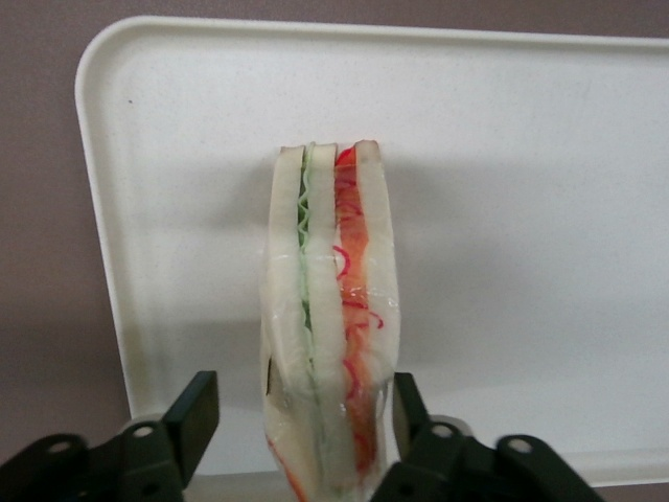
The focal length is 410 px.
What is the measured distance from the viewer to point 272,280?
0.471 ft

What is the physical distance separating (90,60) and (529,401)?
0.965ft

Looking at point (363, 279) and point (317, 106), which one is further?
point (317, 106)

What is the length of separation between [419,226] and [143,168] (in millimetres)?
137

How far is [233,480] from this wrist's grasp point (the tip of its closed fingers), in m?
0.135

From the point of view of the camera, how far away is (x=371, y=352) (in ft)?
0.458

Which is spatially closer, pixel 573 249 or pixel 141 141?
pixel 141 141

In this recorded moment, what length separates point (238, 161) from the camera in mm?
191

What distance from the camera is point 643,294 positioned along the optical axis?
9.28 inches

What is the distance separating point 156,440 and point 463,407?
0.197 m

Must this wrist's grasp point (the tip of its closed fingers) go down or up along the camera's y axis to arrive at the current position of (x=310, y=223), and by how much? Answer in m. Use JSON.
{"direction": "up", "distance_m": 0.065}

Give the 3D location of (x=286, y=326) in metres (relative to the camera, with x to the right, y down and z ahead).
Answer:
(-0.017, 0.024, 0.140)

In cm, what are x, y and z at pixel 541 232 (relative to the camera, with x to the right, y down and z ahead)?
(11.0, -1.3, 21.7)

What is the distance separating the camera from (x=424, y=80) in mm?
187

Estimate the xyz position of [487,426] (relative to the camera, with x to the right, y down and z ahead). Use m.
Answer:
(0.096, 0.108, 0.257)

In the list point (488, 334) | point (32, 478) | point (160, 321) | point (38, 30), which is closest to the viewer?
point (32, 478)

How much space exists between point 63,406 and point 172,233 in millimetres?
125

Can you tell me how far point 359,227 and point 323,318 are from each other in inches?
1.40

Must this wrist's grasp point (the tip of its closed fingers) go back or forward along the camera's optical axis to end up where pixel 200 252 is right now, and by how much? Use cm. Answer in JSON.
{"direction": "forward", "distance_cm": 4.0}

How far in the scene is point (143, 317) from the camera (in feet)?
0.693

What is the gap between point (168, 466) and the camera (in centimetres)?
9.0

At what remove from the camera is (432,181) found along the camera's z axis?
0.203 metres

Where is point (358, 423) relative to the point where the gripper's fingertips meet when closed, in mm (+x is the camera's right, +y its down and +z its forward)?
(19, 5, -23)

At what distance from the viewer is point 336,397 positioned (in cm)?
13.7

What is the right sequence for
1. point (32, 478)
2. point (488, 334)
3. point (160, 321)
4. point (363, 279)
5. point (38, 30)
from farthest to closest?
point (488, 334) → point (160, 321) → point (38, 30) → point (363, 279) → point (32, 478)

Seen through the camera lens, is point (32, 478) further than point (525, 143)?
No

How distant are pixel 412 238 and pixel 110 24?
0.168m
